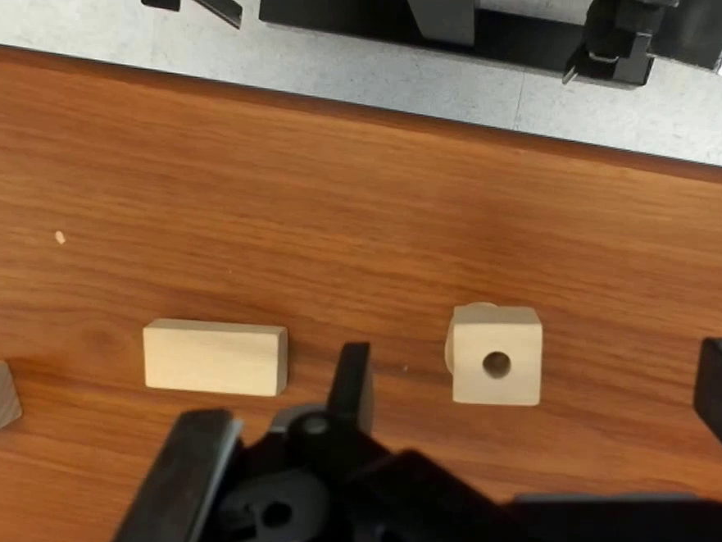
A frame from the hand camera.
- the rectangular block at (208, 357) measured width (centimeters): 3.1
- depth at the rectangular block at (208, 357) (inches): 10.3
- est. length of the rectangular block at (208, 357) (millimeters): 62
